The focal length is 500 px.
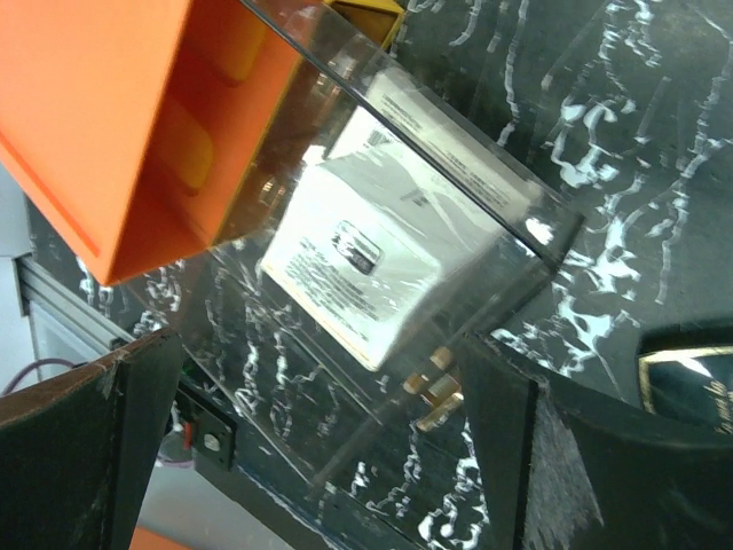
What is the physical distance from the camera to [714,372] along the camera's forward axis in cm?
23.3

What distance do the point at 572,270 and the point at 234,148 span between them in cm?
19.4

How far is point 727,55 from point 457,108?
4.65 inches

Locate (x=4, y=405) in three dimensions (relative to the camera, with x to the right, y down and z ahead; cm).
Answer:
(-6.5, 2.3, 8.5)

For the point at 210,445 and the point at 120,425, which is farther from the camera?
the point at 210,445

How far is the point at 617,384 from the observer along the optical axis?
0.908 feet

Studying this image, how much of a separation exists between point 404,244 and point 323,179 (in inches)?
1.50

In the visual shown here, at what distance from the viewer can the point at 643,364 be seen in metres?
0.249

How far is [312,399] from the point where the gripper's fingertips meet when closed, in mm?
281

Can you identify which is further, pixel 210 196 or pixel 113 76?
pixel 210 196

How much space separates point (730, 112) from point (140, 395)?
0.250m

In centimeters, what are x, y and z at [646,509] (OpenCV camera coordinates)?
(3.4, 2.9, 6.2)

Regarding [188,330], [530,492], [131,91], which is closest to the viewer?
[530,492]

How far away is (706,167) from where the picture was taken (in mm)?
226

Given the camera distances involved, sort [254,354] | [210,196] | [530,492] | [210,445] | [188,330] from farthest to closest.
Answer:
[210,445] → [188,330] → [254,354] → [210,196] → [530,492]

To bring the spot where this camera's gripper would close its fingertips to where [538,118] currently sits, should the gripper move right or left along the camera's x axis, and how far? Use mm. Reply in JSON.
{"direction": "right", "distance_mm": 102}

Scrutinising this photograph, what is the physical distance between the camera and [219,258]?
0.421 meters

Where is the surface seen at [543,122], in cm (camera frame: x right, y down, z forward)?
(8.9, -7.7, 25.5)

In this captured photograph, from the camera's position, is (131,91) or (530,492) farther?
(131,91)

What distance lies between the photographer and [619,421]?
0.260 feet

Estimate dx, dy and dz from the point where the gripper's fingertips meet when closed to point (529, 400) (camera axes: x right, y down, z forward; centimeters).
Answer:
(4.6, 0.5, -5.2)

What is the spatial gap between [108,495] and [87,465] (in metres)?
0.012

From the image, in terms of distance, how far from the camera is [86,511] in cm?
9.2

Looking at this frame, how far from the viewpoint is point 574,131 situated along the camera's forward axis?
0.816 feet

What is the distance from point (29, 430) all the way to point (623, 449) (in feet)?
0.287

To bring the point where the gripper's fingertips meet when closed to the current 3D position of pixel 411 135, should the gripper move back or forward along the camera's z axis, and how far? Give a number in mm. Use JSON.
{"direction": "forward", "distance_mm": 43}

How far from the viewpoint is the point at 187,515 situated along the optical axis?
616mm
